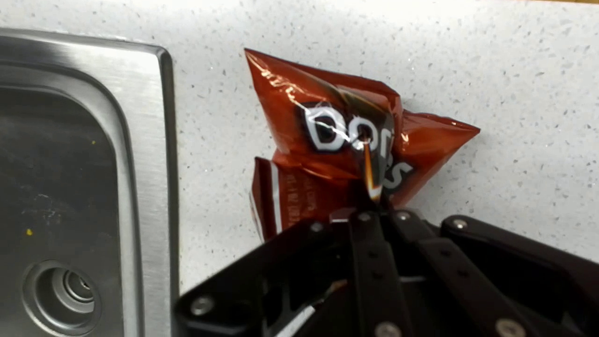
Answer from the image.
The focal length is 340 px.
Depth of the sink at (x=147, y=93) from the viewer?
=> 23.0 cm
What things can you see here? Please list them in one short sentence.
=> I can see a crumpled packet, a black gripper, a speckled countertop and a metal sink with a drain.
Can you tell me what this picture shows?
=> A black gripper is at a crumpled, shiny reddish-brown packet on a speckled white counter beside a metal sink.
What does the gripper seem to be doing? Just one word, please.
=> Grasping
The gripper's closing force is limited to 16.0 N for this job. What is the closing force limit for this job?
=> The closing force is limited to 16.0 N.
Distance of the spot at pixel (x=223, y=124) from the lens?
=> 24.0 cm
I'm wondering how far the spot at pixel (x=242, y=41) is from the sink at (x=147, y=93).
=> 7.2 cm
